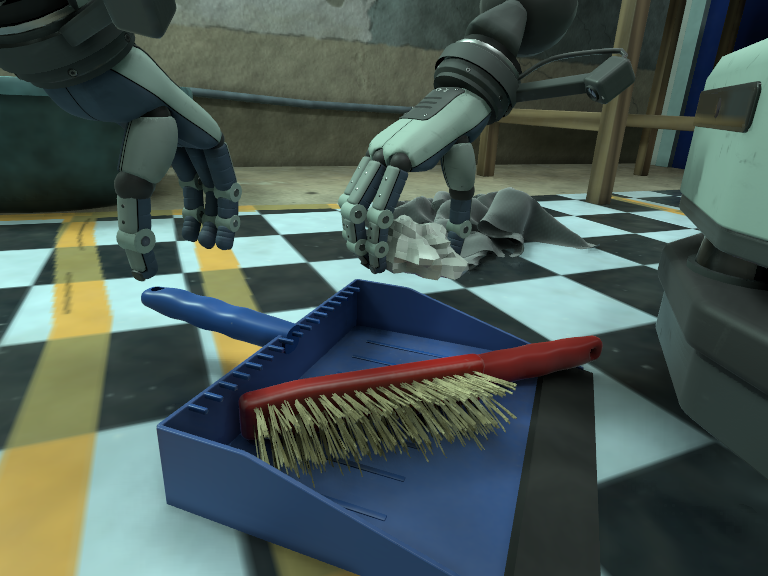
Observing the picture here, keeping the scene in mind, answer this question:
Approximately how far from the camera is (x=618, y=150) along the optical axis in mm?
1116

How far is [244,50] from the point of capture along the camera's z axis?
4.615 ft

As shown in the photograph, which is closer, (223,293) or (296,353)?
(296,353)

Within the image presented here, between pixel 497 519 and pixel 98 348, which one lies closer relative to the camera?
pixel 497 519

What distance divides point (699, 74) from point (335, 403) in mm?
2220

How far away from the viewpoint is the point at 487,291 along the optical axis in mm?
576

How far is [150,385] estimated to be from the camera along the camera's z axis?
362mm

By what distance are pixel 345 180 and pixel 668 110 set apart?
1.490 m

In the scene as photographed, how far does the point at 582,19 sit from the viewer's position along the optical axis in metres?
1.818

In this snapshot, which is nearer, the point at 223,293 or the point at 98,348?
the point at 98,348

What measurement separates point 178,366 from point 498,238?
0.521 m

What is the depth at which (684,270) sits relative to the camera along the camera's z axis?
329 millimetres

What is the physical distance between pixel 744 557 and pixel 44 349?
1.587 feet

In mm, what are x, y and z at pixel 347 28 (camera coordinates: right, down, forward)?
(-109, -777, 1499)

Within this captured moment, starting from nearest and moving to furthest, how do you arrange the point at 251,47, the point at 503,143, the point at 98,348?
1. the point at 98,348
2. the point at 251,47
3. the point at 503,143

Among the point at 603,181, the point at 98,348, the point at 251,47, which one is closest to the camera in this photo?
the point at 98,348

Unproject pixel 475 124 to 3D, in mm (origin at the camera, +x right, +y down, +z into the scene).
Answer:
(63, -113, 346)

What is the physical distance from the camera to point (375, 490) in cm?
27.0

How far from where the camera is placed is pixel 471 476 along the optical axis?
11.12 inches

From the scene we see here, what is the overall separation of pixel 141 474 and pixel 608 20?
2.161 m

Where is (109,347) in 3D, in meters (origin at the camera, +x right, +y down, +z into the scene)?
(-0.226, 0.049, 0.412)

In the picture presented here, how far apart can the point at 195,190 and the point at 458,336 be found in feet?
0.794

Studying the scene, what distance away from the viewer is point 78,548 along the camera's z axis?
231 mm
